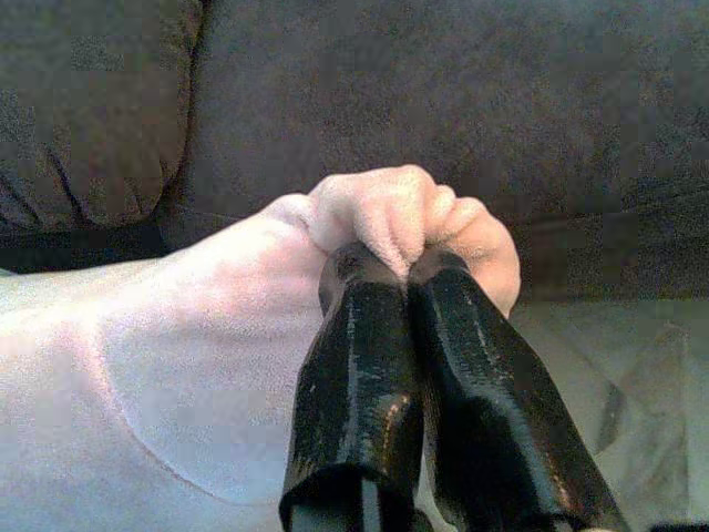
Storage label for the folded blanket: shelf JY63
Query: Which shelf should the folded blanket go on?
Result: The folded blanket should go on shelf JY63.
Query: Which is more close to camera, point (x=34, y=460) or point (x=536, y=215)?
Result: point (x=34, y=460)
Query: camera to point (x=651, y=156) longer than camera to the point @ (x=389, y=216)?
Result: yes
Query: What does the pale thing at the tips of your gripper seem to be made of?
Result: It seems to be made of a soft, plush fabric, like fleece.
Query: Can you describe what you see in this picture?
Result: My two shiny black gripper fingers are pinching a bunched-up fold of pale, soft fabric in front of dark grey-brown upholstery that looks like a couch.
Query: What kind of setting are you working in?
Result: I seem to be right beside a dark upholstered couch.
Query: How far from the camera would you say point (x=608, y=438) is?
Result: roughly 68.3 centimetres
